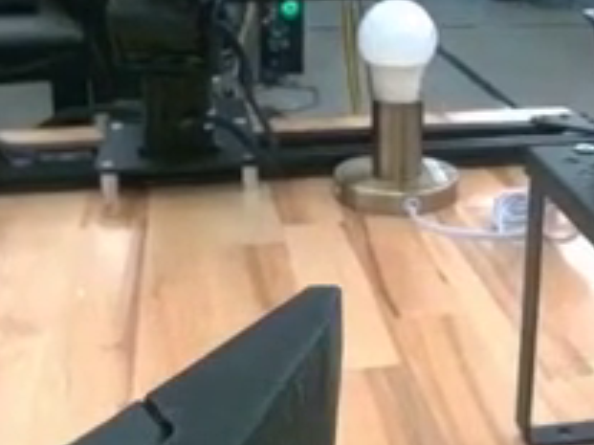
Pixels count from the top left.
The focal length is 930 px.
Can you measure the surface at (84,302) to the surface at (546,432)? 283 mm
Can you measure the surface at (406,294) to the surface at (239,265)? 114 mm
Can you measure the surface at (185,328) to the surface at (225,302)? 36 mm
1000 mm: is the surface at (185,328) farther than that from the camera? nope
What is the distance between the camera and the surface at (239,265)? 610 mm
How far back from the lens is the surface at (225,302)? 563 mm
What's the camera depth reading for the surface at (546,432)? 416 mm
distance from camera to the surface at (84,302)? 567 mm
